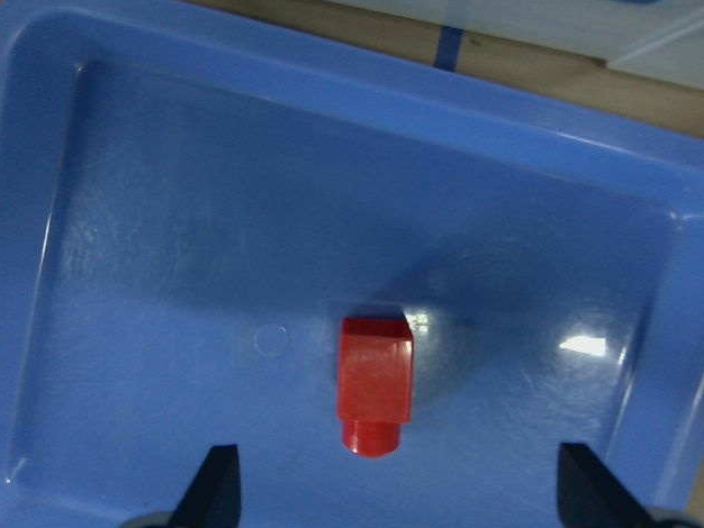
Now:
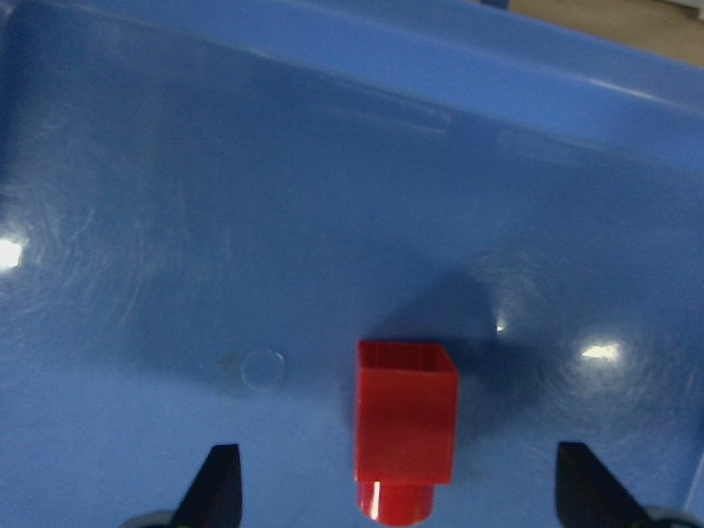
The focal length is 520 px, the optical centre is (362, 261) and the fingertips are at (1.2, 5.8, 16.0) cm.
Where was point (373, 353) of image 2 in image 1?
[355, 327]
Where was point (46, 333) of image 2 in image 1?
[106, 310]
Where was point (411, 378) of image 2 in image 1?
[380, 342]
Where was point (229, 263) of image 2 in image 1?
[244, 257]
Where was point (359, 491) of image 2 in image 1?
[343, 429]
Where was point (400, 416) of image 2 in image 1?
[372, 370]
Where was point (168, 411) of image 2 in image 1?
[197, 370]
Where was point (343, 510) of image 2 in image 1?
[333, 450]
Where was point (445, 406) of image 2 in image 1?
[406, 363]
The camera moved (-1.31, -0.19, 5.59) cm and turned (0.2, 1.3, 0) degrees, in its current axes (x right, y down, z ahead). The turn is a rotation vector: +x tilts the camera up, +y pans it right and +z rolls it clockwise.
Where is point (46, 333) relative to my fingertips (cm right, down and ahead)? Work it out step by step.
Match in image 1: (106, 310)
Lens distortion: small
Without the rotation = (106, 310) rotated by (-0.2, -1.3, 0) degrees = (91, 312)
Shift in x = 91 − 46 = 45 px
Pixels from centre = 91 − 362 = -271 px
Depth = (focal length × move right − pixels from centre × move ahead) ÷ shift = (520 × (-1.31) − (-271) × 5.59) ÷ 45 = (-681.2 − (-1514.89)) ÷ 45 = 833.69 ÷ 45 = 18.5 cm
Right of the camera = (x − centre x) × depth ÷ focal length = (46 − 362) × 18.5 ÷ 520 = -11.2 cm
Down from the camera = (y − centre y) × depth ÷ focal length = (333 − 261) × 18.5 ÷ 520 = 2.6 cm
Offset = (right, down, depth) − fingertips = (-11.2, 2.6, 18.5) − (1.2, 5.8, 16.0) = (-12.4, -3.2, 2.5) cm
Between the fingers? no
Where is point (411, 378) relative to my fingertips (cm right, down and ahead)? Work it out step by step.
Match in image 1: (380, 342)
Lens distortion: small
Without the rotation = (380, 342) rotated by (-0.2, -1.3, 0) degrees = (368, 344)
Shift in x = 368 − 411 = -43 px
Pixels from centre = 368 − 362 = 6 px
Depth = (focal length × move right − pixels from centre × move ahead) ÷ shift = (520 × (-1.31) − 6 × 5.59) ÷ (-43) = (-681.2 − 33.54) ÷ (-43) = -714.74 ÷ (-43) = 16.6 cm
Right of the camera = (x − centre x) × depth ÷ focal length = (411 − 362) × 16.6 ÷ 520 = 1.6 cm
Down from the camera = (y − centre y) × depth ÷ focal length = (378 − 261) × 16.6 ÷ 520 = 3.7 cm
Offset = (right, down, depth) − fingertips = (1.6, 3.7, 16.6) − (1.2, 5.8, 16.0) = (0.4, -2.1, 0.6) cm
Between the fingers? no
